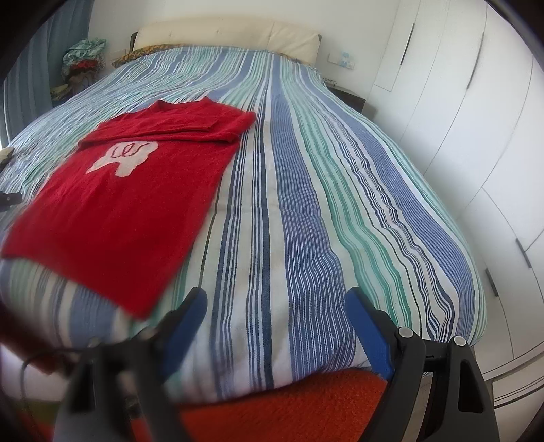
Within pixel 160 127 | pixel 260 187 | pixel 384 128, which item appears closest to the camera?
pixel 260 187

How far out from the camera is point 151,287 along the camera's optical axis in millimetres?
147

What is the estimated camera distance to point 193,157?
0.28m

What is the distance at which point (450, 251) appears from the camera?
21.6 cm

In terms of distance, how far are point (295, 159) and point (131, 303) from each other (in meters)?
0.30

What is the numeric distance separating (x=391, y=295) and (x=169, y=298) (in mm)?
193

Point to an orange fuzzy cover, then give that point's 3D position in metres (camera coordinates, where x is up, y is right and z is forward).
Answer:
(282, 408), at (-0.123, 0.005, 0.111)

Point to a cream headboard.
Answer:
(224, 34)

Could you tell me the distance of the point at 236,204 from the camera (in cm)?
23.1

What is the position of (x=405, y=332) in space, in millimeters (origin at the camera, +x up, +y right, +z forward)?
(-41, 55, 69)

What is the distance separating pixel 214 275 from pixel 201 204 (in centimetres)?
9.0

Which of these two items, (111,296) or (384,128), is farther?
(384,128)

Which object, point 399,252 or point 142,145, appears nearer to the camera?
point 399,252

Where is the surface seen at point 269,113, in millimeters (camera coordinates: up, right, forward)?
(298, -16, 456)

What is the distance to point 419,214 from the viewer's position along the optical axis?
0.900 feet

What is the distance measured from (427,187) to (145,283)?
46.1cm

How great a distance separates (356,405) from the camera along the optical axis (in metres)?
0.11

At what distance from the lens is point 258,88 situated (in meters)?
0.72

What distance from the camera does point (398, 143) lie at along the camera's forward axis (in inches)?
45.94
